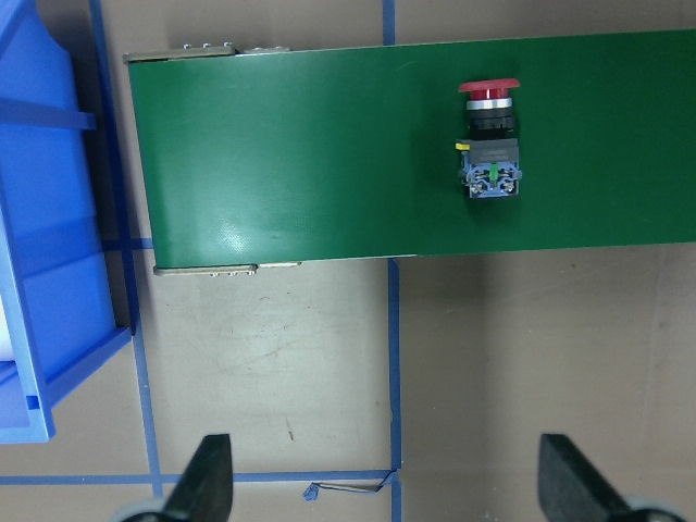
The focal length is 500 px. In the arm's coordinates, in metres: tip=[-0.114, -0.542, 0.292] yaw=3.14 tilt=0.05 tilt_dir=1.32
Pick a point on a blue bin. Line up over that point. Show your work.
Blue bin: at (59, 332)
Where the gripper would land: (371, 272)
Gap right in the image ≈ -0.235 m
Gap up in the image ≈ -0.023 m
Image right, in the arm's axes = (cos(yaw), sin(yaw)) = (cos(3.14), sin(3.14)) = (-1.000, 0.002)
Image up, in the arm's axes = (-sin(yaw), cos(yaw)) = (-0.002, -1.000)
Move = gap right * image right + gap up * image up = -0.235 * (-1.000, 0.002) + (-0.023) * (-0.002, -1.000) = (0.235, 0.023) m
Target = tip + move = (-0.114, -0.542) + (0.235, 0.023) = (0.121, -0.519) m
Distance to move = sqrt(0.235^2 + 0.023^2) = 0.236 m
Lined up before moving (within 0.02 m)? 0.236 >= 0.02, so no
